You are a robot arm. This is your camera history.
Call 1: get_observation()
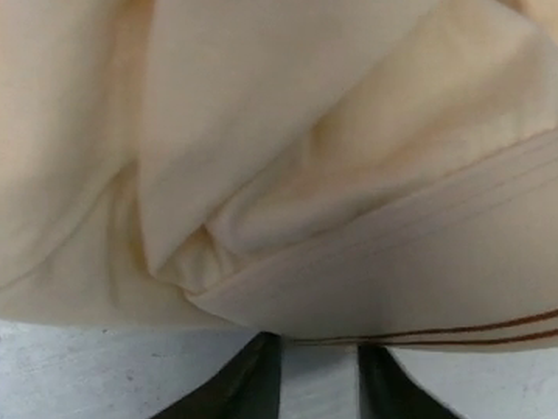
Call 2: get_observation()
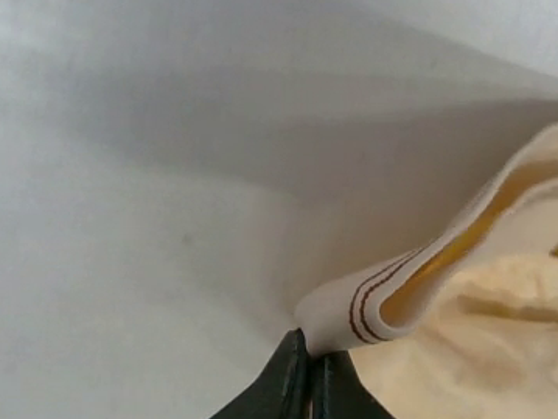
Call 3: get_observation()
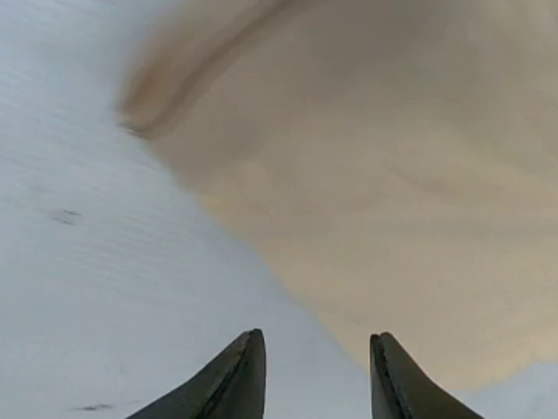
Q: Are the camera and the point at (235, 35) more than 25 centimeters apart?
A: no
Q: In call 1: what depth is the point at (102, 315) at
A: 12.3 centimeters
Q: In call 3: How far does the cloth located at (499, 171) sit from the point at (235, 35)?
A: 10.1 centimeters
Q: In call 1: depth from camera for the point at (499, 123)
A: 9.8 centimeters
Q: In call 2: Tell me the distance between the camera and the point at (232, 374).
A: 22.3 centimeters
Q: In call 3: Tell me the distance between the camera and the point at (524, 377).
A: 28.8 centimeters
